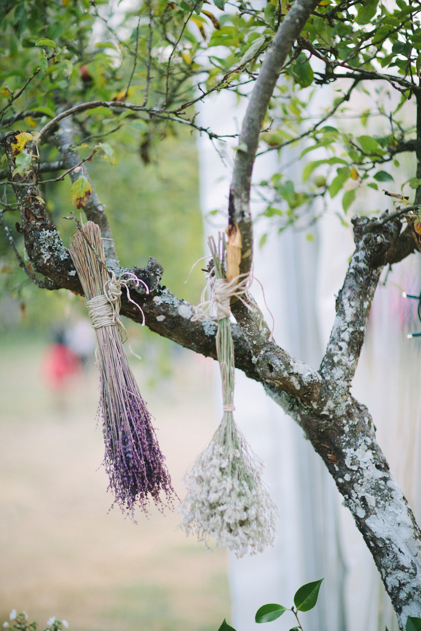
By how much does the camera's distance to point <369, 522> exceed its distance to point <225, 478>? (Unit: inches) A rough figure will do.

5 inches.

Please report the distance between the lens and the purple lavender flower near <134, 456>. (Unit: inches) A rough figure will do.

27 inches.

Estimate how far from the lens point <385, 235> is. (Unit: inches) A rough figure will do.

32 inches.

